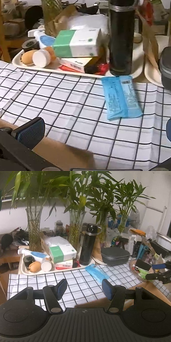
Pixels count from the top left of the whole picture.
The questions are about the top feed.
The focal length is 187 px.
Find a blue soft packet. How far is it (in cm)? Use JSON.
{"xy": [121, 98], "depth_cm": 43.0}
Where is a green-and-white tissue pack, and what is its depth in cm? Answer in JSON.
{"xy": [79, 43], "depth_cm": 50.5}
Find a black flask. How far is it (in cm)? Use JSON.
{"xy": [121, 31], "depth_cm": 44.5}
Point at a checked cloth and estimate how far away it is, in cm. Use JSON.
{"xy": [64, 100], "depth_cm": 45.0}
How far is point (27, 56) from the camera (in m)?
0.555
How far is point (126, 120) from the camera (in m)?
0.396
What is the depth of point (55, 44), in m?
0.518
